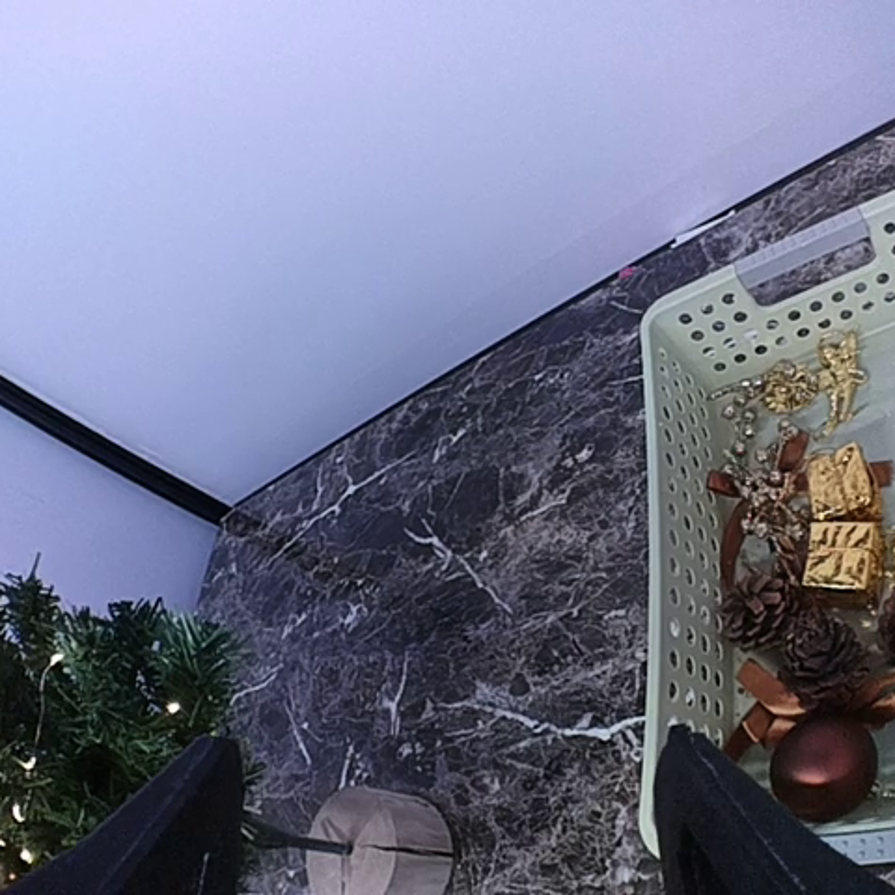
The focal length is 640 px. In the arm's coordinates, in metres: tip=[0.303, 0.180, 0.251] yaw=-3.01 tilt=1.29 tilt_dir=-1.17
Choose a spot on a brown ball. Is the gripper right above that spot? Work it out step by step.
Brown ball: at (823, 765)
Spot straight below the gripper: (812, 825)
Offset right in the image ≈ 0.020 m
Offset up in the image ≈ 0.021 m
Image right, in the arm's axes = (cos(yaw), sin(yaw)) = (cos(-3.01), sin(-3.01)) = (-0.991, -0.131)
Image up, in the arm's axes = (-sin(yaw), cos(yaw)) = (0.131, -0.991)
Move = offset right * image right + offset up * image up = 0.020 * (-0.991, -0.131) + 0.021 * (0.131, -0.991) = (-0.017, -0.023) m
Target = tip + move = (0.303, 0.180) + (-0.017, -0.023) = (0.286, 0.157) m
Distance to move = sqrt((-0.017)^2 + (-0.023)^2) = 0.029 m
Lined up (within 0.02 m)? 0.029 >= 0.02, so no
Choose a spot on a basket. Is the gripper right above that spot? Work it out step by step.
Basket: at (675, 562)
Spot straight below the gripper: (812, 825)
Offset right in the image ≈ -0.018 m
Offset up in the image ≈ 0.129 m
Image right, in the arm's axes = (cos(yaw), sin(yaw)) = (cos(-3.01), sin(-3.01)) = (-0.991, -0.131)
Image up, in the arm's axes = (-sin(yaw), cos(yaw)) = (0.131, -0.991)
Move = offset right * image right + offset up * image up = -0.018 * (-0.991, -0.131) + 0.129 * (0.131, -0.991) = (0.035, -0.125) m
Target = tip + move = (0.303, 0.180) + (0.035, -0.125) = (0.338, 0.055) m
Distance to move = sqrt(0.035^2 + (-0.125)^2) = 0.130 m
Lined up (within 0.02 m)? 0.130 >= 0.02, so no
